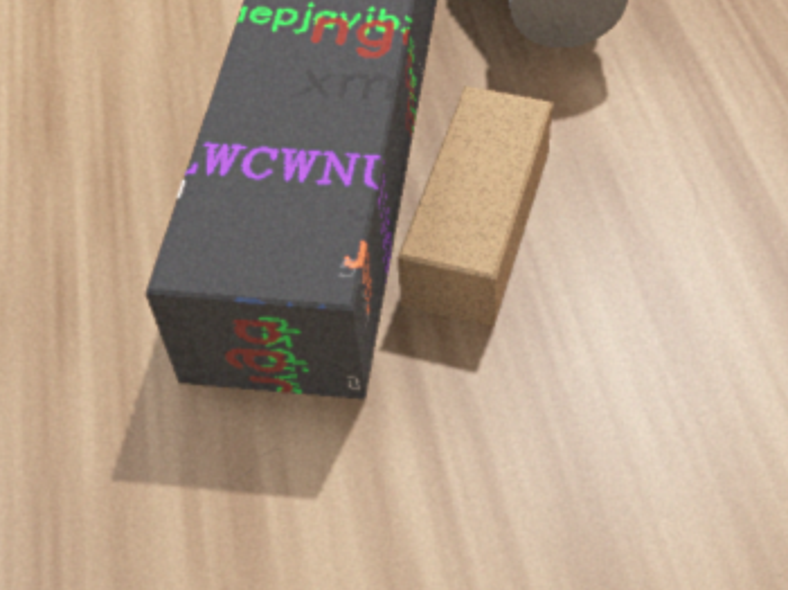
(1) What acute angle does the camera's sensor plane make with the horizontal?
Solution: about 36 degrees
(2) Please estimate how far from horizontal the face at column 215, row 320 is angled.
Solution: about 90 degrees
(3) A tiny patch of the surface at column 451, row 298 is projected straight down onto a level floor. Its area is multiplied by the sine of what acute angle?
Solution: about 0 degrees
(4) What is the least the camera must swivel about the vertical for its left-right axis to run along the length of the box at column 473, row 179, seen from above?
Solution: about 72 degrees
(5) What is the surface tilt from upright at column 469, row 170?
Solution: about 90 degrees
